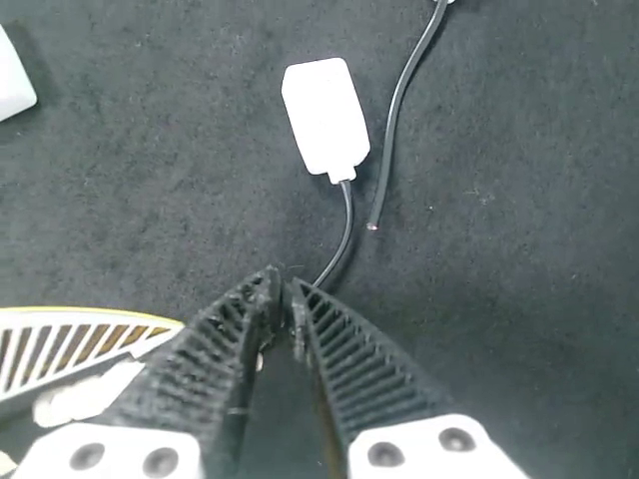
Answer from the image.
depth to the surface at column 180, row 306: 21.6 centimeters.
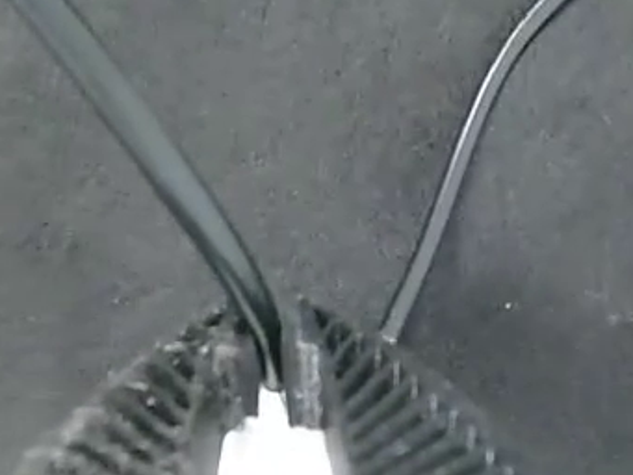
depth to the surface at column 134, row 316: 18.8 centimeters.
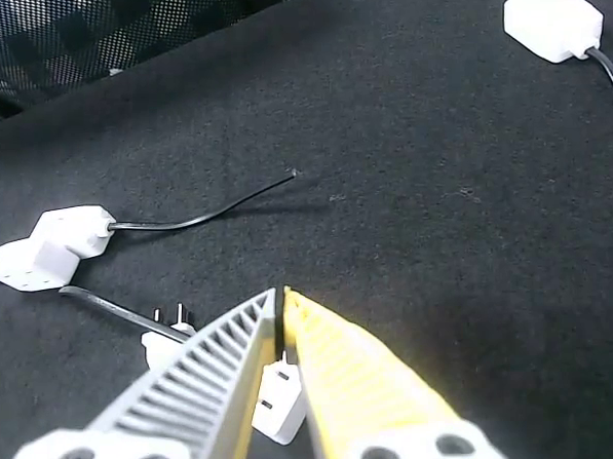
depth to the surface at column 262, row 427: 17.5 centimeters.
